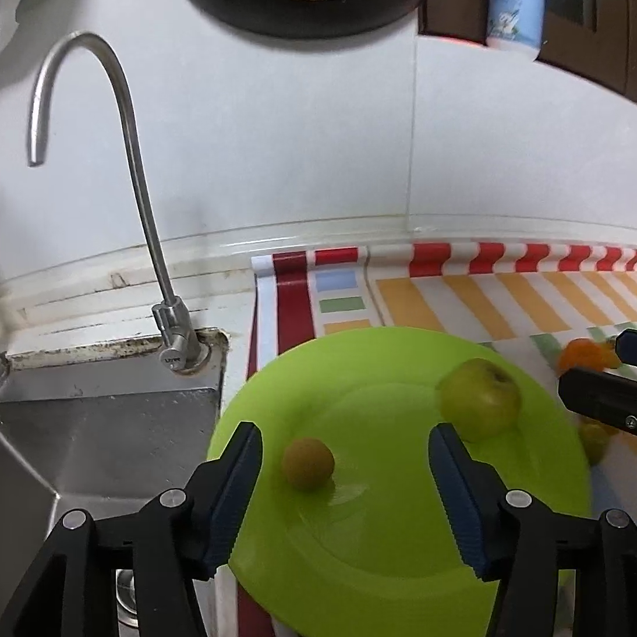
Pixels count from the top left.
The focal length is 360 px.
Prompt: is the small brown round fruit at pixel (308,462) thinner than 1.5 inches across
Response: Yep.

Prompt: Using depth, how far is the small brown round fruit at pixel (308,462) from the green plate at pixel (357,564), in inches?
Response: Roughly 2.3 inches.

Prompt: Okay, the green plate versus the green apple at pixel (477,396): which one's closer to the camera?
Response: the green plate

